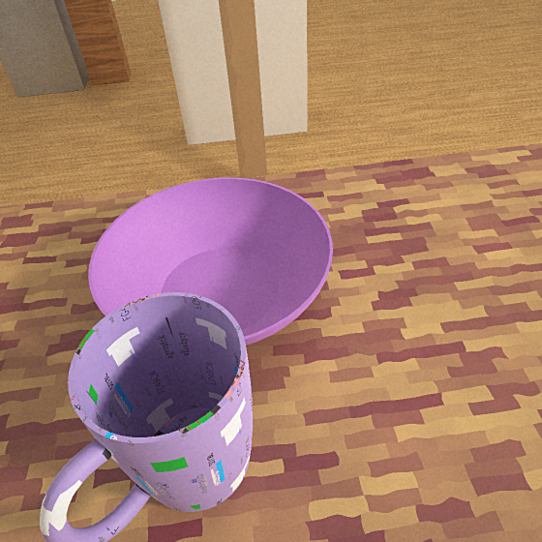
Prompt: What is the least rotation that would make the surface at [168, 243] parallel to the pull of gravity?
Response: About 51°.

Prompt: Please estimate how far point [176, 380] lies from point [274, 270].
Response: About 13.1 cm.

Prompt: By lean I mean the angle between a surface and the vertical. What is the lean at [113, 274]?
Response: About 39°.

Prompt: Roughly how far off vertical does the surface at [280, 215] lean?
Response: About 40°.

